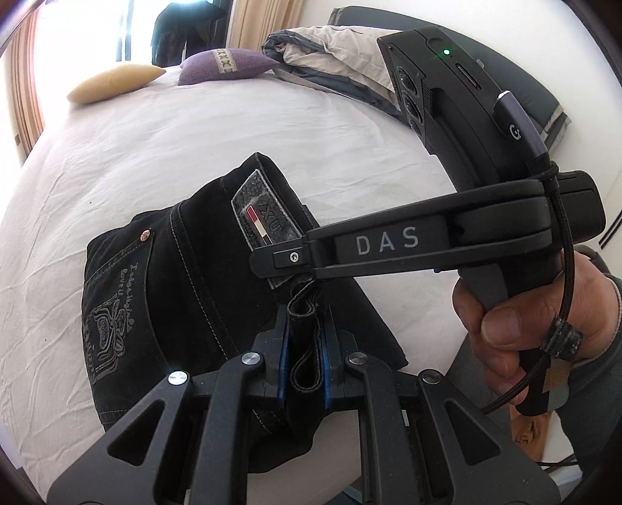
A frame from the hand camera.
distance camera the purple cushion at pixel 226,64
Answer in millimetres. 768
Quick sanity check: the white bed sheet at pixel 156,132 more than 210 mm out from the camera? True or false? true
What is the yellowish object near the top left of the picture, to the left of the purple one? A cushion
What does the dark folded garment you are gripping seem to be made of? Black denim
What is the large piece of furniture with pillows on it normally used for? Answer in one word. Sleeping
